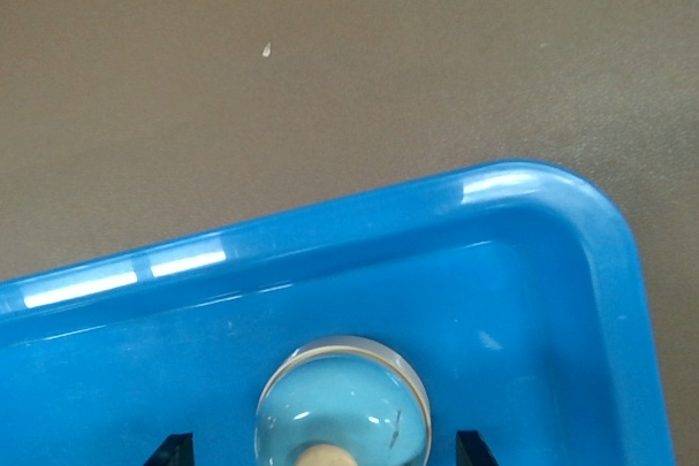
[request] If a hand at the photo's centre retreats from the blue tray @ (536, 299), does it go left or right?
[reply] Left
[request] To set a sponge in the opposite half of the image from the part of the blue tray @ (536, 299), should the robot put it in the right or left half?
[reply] Left
